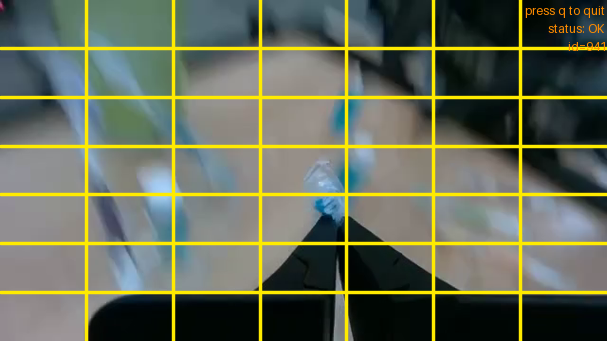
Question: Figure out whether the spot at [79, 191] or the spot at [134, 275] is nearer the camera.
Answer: the spot at [134, 275]

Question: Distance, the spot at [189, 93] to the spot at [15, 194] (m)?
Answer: around 0.249 m

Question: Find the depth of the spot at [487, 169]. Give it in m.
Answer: around 0.550 m

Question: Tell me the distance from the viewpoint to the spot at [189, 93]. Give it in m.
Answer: around 0.467 m

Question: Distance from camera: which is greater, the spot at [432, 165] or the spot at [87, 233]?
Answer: the spot at [432, 165]

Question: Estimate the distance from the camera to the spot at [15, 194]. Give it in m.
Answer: around 0.287 m

